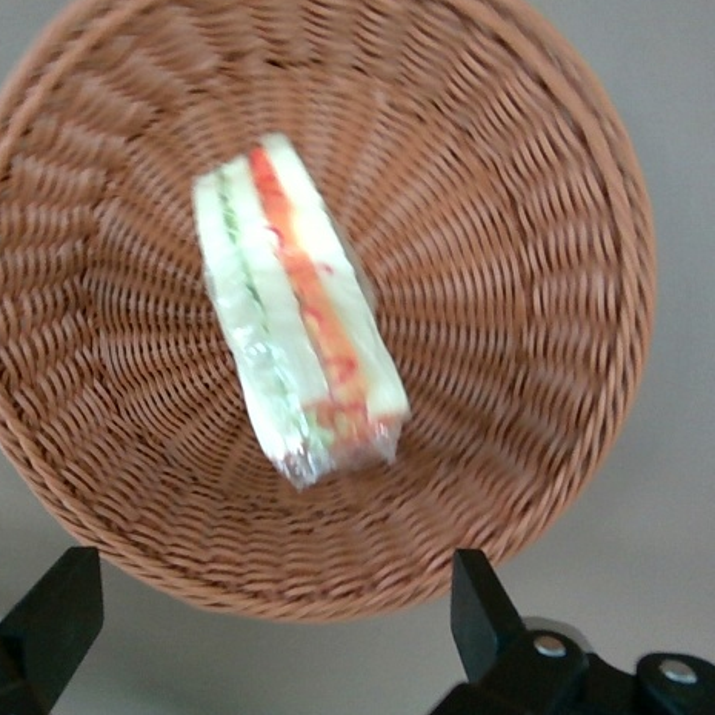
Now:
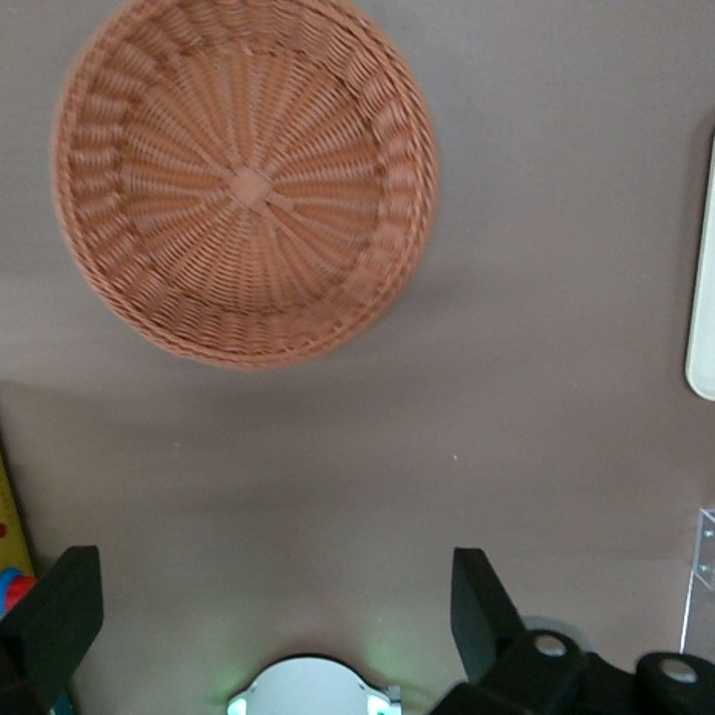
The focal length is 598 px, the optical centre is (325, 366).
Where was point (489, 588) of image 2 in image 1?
on the gripper
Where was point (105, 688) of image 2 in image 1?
out of view
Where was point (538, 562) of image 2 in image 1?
out of view
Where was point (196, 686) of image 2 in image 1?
out of view
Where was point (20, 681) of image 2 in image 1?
on the gripper
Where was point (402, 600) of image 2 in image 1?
out of view
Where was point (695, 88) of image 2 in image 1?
out of view
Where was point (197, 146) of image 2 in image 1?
hidden
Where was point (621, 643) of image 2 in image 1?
out of view
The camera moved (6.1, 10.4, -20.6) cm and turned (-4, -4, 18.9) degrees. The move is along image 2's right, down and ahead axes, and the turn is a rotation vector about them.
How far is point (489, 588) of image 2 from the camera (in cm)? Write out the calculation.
In image 1: it moves with the camera, so can't triangulate
Depth: about 12.4 cm
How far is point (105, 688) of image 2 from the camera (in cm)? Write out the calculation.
In image 1: out of view, so can't triangulate
Depth: about 69.6 cm
